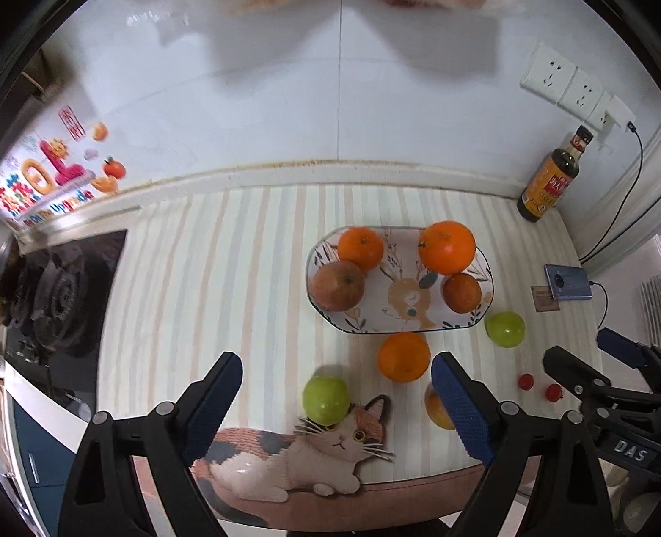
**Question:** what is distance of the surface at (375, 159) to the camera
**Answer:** Close to 42.0 cm.

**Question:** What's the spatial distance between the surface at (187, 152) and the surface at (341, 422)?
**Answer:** roughly 48.6 cm

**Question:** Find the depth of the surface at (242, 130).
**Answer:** 35.0 cm, roughly.

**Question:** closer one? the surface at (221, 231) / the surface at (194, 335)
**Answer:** That would be the surface at (194, 335).

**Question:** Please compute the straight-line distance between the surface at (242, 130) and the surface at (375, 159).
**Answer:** Estimated: 22.8 cm.

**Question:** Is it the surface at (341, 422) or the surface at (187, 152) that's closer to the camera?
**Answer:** The surface at (341, 422) is in front.

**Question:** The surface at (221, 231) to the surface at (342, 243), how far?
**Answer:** Looks like 21.7 cm.

